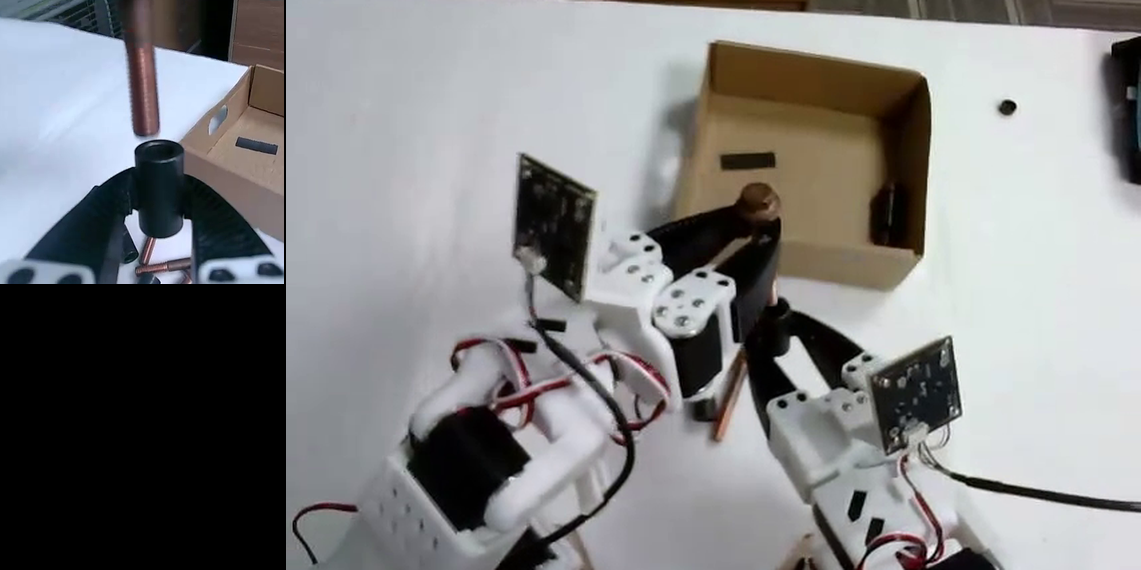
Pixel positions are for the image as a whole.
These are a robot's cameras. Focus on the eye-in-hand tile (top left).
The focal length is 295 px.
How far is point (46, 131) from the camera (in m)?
0.42
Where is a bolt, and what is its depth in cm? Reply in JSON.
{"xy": [140, 78], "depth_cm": 10.4}
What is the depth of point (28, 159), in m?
0.38
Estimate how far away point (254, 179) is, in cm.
25.9
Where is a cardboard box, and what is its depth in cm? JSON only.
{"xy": [263, 197], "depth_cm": 26.2}
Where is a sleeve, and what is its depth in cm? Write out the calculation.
Location: (160, 187)
Endpoints: (158, 139), (163, 238)
Apparent size = sqrt((163 - 158)**2 + (238 - 139)**2) = 99 px
Actual size ~ 4.4 cm
Distance = focal length * actual size / apparent size = 295 * 4.4 / 99 = 13.1 cm
